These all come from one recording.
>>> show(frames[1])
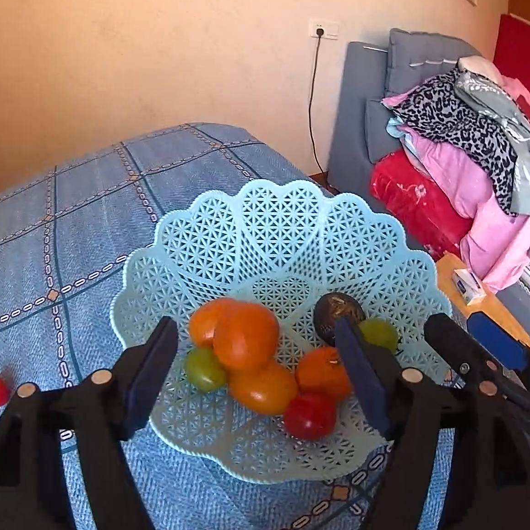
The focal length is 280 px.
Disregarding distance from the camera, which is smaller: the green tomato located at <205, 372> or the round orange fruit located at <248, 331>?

green tomato

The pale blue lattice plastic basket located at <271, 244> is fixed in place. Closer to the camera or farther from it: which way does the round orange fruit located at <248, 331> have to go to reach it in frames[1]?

farther

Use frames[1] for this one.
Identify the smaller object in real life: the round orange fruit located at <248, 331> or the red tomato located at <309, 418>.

red tomato

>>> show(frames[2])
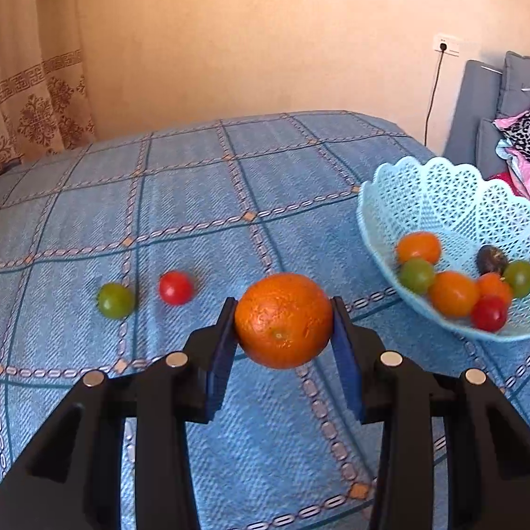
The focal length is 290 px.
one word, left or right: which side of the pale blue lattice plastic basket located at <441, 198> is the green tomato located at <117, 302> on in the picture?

left

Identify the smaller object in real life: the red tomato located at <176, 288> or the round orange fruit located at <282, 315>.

red tomato

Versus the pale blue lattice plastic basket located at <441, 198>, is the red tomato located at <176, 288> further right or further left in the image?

left

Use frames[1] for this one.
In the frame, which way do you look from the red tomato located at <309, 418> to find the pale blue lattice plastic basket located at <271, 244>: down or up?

up

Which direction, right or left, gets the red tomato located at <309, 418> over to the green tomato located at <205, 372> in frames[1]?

left

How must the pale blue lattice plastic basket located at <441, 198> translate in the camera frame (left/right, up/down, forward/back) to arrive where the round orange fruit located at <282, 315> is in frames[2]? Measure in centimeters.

left: 17; down: 7; back: 19

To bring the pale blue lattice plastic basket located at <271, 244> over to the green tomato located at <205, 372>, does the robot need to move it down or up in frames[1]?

down

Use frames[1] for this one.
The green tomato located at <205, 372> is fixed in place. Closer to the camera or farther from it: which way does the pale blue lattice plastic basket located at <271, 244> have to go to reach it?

closer

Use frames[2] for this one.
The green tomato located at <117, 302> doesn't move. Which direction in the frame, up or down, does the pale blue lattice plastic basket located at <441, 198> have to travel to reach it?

down

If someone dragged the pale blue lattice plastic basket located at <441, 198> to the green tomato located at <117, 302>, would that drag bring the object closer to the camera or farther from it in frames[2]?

closer

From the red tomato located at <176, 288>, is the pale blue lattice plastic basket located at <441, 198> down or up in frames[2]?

up

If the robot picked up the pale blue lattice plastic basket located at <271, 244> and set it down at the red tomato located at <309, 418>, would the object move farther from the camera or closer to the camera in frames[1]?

closer

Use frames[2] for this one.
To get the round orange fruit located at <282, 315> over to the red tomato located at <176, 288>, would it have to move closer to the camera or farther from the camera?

farther

